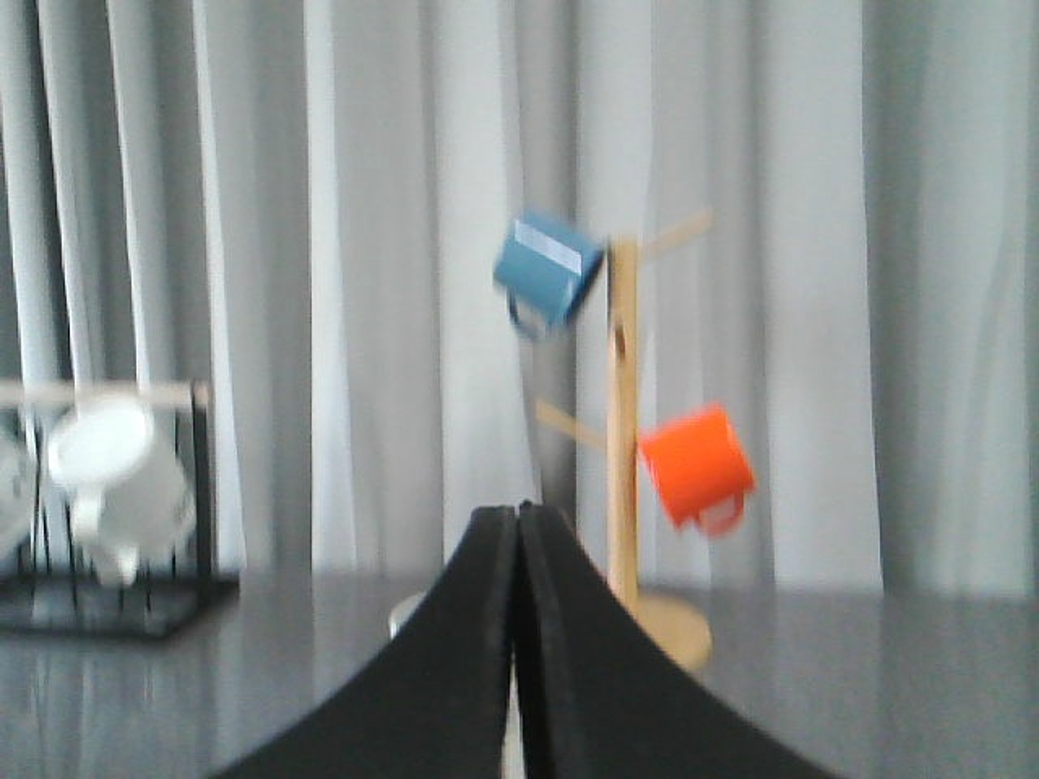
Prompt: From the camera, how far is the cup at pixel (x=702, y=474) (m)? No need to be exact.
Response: 0.58 m.

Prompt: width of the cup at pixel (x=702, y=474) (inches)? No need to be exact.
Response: Approximately 3 in.

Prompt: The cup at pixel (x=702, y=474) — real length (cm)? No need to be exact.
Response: I'd put the cup at pixel (x=702, y=474) at 10 cm.

